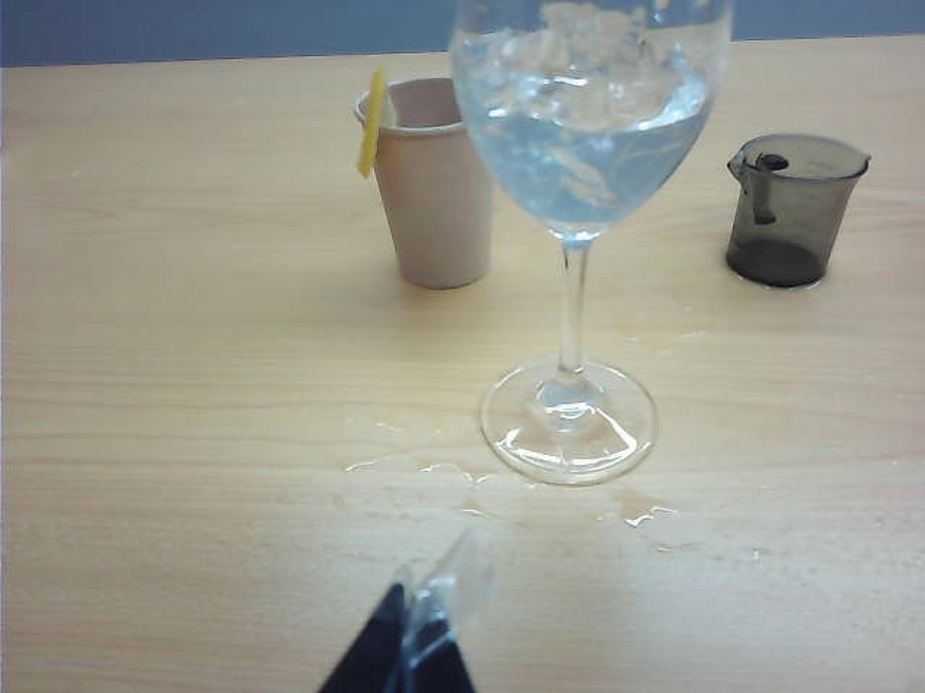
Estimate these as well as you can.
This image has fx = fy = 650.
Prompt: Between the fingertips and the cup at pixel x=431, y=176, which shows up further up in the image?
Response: the cup at pixel x=431, y=176

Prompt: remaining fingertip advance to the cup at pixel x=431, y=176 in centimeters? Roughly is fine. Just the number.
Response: 25

